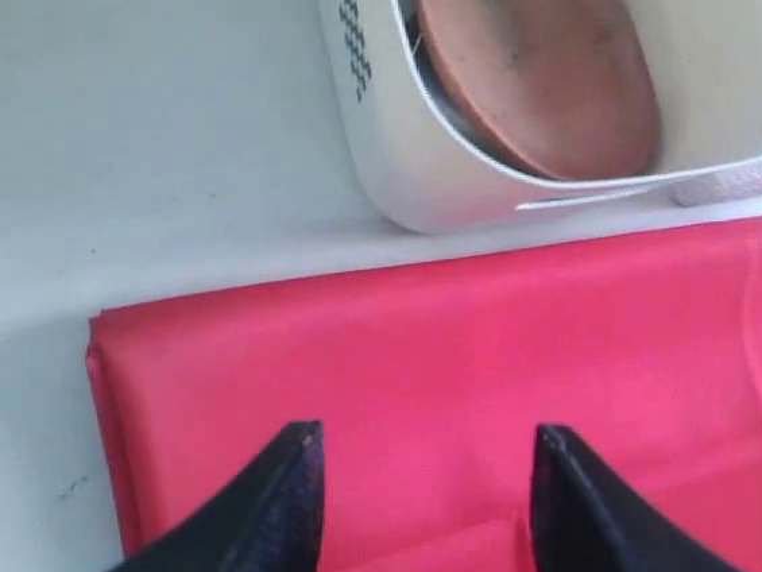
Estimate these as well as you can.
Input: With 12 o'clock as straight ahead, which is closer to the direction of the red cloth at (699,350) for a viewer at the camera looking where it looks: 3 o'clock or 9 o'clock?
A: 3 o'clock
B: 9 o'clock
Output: A
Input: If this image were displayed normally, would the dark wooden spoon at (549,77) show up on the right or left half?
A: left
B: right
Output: B
